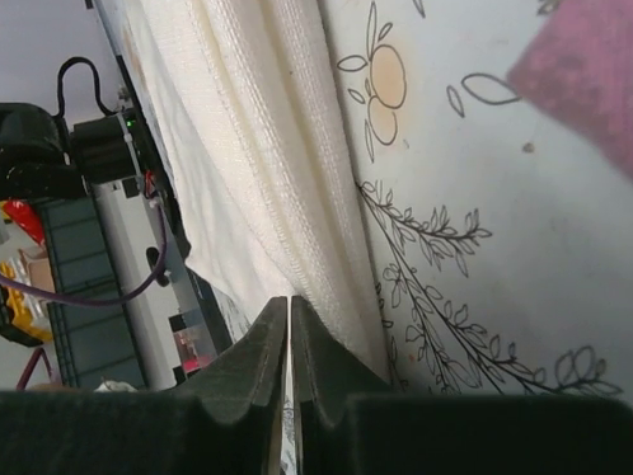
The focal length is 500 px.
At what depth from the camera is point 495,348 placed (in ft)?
0.242

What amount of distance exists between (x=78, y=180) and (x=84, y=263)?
2305 mm

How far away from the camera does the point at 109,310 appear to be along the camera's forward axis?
2425 millimetres

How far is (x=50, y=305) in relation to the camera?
7.867 ft

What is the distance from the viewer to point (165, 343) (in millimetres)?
2392

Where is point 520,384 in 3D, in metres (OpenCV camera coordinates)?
(0.029, 0.021, 0.071)

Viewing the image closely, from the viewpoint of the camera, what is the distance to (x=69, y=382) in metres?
2.230

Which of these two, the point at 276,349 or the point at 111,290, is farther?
the point at 111,290

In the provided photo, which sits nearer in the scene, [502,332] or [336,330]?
[502,332]

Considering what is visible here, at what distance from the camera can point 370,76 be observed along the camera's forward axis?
8.3cm

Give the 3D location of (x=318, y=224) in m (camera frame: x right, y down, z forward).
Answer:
(0.000, -0.003, 0.101)

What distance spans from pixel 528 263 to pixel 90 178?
46.9 centimetres

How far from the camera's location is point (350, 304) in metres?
0.105

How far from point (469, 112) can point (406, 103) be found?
14mm

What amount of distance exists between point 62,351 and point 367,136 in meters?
2.578

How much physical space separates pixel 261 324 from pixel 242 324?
0.165 m

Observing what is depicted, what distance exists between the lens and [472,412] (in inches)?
1.34

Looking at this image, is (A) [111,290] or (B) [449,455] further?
(A) [111,290]

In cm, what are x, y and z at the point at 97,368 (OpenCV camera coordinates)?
(-102.7, 61.6, 228.0)

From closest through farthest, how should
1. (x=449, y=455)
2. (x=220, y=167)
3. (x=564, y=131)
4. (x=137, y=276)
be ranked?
(x=449, y=455) < (x=564, y=131) < (x=220, y=167) < (x=137, y=276)

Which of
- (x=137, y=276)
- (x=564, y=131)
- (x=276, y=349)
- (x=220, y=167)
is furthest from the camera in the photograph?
(x=137, y=276)

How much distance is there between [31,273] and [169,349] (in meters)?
0.834

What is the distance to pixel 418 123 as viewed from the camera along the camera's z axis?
0.075m
